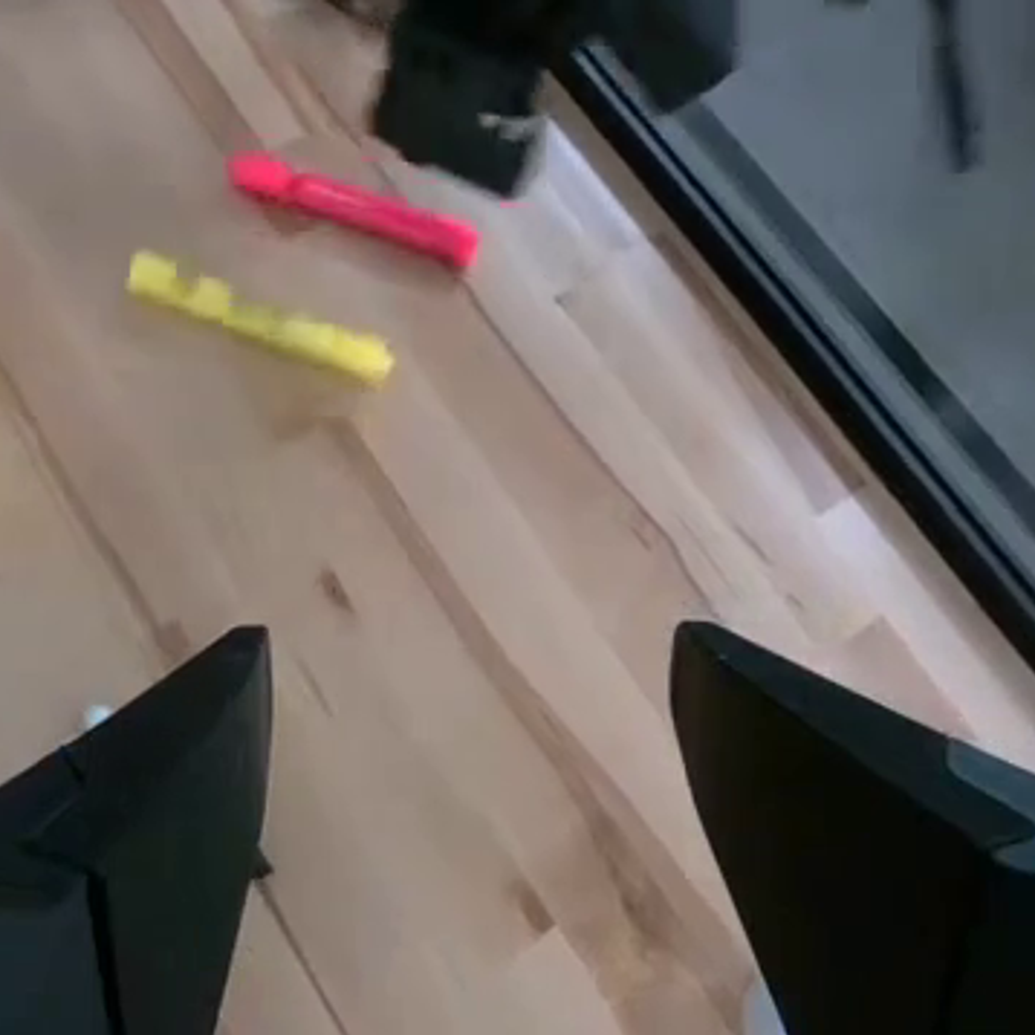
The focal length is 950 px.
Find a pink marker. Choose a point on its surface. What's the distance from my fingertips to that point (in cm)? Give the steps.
Where the fingertips would meet: at (493, 675), depth ≈ 10.9 cm
Pink marker: at (417, 229), depth ≈ 46.1 cm
Ahead = object depth − fingertip depth = 46.1 − 10.9 = 35.2 cm
Right of the fingertips ≈ -0.3 cm
Down from the fingertips ≈ -15.8 cm
Straight-line distance = √(ahead² + right² + down²) = √(35.2² + (-0.3)² + (-15.8)²) = 38.6 cm
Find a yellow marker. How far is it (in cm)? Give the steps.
Location: (313, 342)
Edges: (131, 270), (390, 368)
Apparent size = √((390 − 131)² + (368 − 270)²) = 277 px
Actual size ≈ 12.5 cm
Depth = focal length × actual size ÷ apparent size = 950 × 12.5 ÷ 277 = 42.9 cm
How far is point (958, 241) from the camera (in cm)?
186.5
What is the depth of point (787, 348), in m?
0.490
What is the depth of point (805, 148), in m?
1.878
